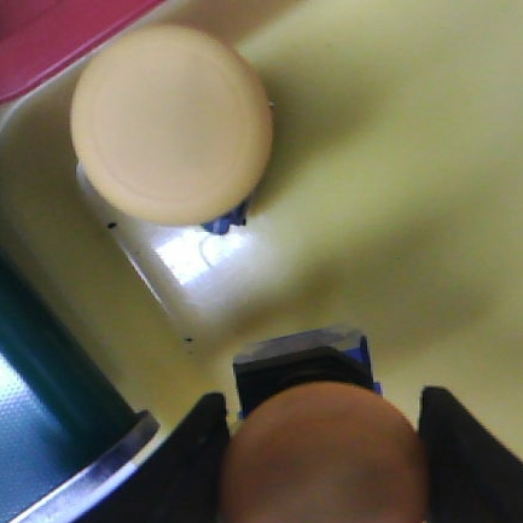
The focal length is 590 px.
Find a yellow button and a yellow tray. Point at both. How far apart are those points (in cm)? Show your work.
Yellow button: pixel (170, 126), depth ~ 11.8 cm
Yellow tray: pixel (518, 218), depth ~ 20.3 cm
Gap across the image ~ 9.7 cm
Depth gap = 20.3 - 11.8 = 8.5 cm
Straight-line distance = sqrt(gap across the image**2 + depth gap**2) = sqrt(9.7**2 + 8.5**2) = 12.9 cm
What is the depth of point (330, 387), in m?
0.104
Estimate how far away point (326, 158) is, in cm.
19.7
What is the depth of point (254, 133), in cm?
12.0
